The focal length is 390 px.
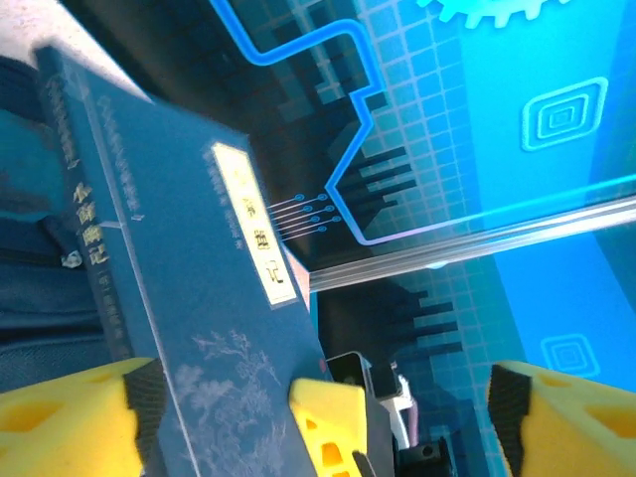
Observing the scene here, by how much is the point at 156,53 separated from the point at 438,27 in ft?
1.170

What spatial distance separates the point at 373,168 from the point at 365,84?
170mm

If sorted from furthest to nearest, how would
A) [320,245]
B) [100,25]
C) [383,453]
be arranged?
[320,245]
[100,25]
[383,453]

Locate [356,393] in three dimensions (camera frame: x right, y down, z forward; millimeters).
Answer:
(22, 81, 205)

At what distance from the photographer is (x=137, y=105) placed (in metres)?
0.191

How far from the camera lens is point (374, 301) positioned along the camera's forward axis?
0.905 metres

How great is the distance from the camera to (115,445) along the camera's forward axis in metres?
0.075

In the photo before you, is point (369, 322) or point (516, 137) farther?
point (369, 322)

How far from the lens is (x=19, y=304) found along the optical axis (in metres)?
0.252

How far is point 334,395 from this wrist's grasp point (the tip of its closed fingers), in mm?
118

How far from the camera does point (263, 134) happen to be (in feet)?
1.987

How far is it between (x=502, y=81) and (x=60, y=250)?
0.576m

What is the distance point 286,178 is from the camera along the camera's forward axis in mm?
690

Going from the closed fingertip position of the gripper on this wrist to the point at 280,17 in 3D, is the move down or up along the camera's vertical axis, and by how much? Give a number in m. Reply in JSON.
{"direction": "up", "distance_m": 0.297}

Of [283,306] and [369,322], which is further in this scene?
[369,322]

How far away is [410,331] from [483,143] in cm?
41.5

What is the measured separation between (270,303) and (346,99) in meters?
0.418

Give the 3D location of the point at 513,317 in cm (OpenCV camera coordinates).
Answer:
(39.8, 15.8, 77.6)

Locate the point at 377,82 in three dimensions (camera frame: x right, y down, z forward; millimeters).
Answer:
(87, -217, 543)

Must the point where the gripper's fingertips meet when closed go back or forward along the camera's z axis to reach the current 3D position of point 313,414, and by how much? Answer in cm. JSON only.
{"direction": "forward", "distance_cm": 10.1}

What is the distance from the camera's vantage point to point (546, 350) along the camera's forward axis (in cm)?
72.5

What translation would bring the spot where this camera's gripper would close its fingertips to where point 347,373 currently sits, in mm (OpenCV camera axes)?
(22, 66, 199)

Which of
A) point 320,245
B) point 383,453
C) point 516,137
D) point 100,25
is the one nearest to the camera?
point 383,453

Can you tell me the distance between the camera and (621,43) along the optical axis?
51.2 cm

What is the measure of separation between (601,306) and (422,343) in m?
0.338

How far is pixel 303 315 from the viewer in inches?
10.07

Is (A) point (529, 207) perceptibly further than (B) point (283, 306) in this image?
Yes
